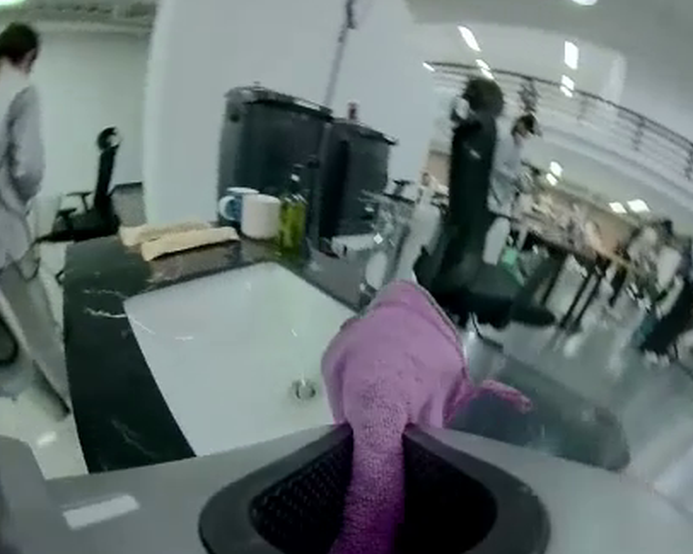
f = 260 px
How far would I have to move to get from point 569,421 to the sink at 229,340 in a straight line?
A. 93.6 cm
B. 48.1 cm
B
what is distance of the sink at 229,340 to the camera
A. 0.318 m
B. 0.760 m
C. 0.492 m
A
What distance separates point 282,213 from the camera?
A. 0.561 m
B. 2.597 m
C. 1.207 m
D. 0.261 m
A
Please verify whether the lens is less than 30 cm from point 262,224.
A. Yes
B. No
B
